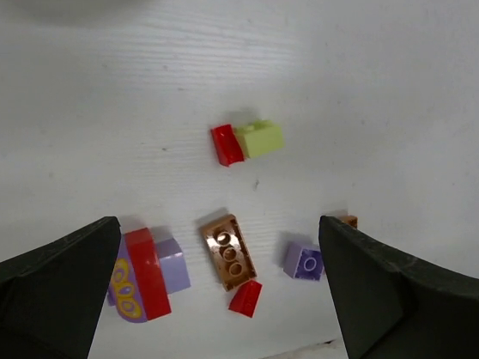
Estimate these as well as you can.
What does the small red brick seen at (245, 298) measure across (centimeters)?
2.1 centimeters.
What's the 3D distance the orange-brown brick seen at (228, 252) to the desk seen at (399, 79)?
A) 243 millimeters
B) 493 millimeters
A) 243 millimeters
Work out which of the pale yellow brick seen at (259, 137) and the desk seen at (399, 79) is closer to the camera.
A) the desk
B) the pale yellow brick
B) the pale yellow brick
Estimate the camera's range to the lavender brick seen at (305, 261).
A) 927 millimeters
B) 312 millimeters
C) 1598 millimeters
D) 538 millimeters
B) 312 millimeters
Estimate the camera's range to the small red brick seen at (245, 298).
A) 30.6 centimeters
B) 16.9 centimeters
A) 30.6 centimeters
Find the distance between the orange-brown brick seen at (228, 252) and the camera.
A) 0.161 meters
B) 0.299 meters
B) 0.299 meters
